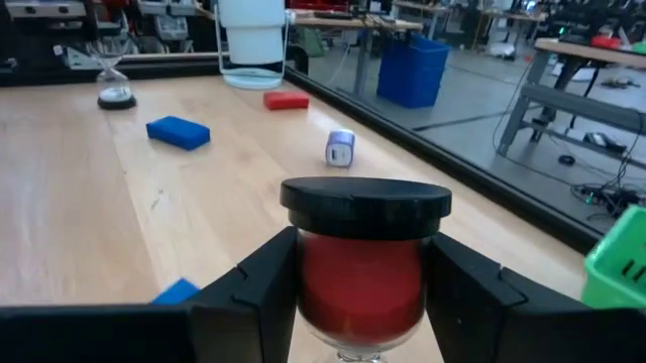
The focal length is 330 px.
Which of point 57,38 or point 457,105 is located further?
point 457,105

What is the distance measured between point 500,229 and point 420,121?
8.990 feet

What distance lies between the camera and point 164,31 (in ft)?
6.094

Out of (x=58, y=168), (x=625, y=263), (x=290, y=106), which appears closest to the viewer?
(x=625, y=263)

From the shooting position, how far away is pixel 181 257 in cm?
22.6

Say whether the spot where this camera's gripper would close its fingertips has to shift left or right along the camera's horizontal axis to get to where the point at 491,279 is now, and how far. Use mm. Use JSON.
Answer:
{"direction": "right", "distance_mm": 24}

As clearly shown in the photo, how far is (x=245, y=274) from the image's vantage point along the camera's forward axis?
7.0cm

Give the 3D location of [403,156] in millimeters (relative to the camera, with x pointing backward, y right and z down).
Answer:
(-396, 95, -31)

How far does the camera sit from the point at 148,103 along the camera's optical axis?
46.0 cm

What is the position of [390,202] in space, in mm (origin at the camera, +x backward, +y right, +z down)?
(-74, 15, 4)

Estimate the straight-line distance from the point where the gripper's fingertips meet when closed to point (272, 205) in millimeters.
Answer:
189

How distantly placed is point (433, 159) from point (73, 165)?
0.374m

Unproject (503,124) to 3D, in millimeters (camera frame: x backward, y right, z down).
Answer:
(-3000, 1649, -536)

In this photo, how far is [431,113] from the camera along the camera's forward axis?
3086 millimetres

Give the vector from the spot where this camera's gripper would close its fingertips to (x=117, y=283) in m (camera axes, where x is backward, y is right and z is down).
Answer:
(-0.094, -0.141, 0.045)

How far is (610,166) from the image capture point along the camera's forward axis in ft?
7.979

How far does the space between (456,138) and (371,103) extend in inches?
35.13

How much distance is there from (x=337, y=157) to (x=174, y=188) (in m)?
0.163

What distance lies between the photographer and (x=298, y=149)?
385 mm

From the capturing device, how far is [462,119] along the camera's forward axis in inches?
119.31

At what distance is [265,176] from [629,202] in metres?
2.462

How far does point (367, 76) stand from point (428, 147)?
3.461 meters

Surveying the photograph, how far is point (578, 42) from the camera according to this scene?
1995 millimetres

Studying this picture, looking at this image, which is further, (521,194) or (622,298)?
(521,194)

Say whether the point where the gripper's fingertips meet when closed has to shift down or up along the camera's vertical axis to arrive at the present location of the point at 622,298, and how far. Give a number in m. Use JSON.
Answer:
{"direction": "down", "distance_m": 0.040}

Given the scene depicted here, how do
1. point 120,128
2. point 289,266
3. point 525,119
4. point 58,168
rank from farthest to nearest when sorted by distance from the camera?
point 525,119, point 120,128, point 58,168, point 289,266

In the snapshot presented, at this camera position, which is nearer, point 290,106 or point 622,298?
point 622,298
